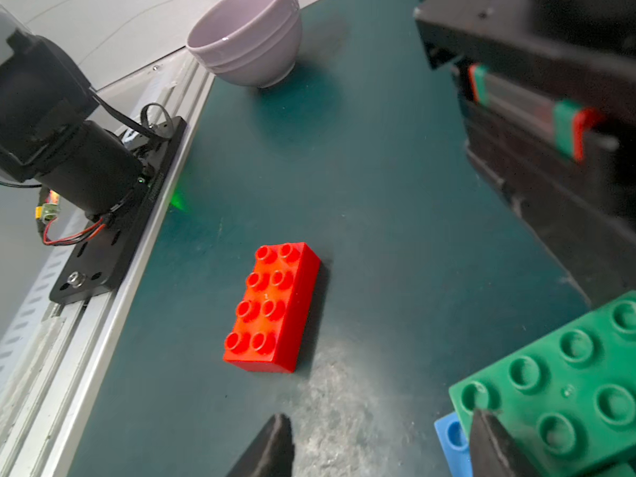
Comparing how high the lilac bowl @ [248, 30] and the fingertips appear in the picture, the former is higher.
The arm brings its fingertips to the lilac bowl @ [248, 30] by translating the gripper 108 millimetres left, 97 millimetres up and 296 millimetres forward.
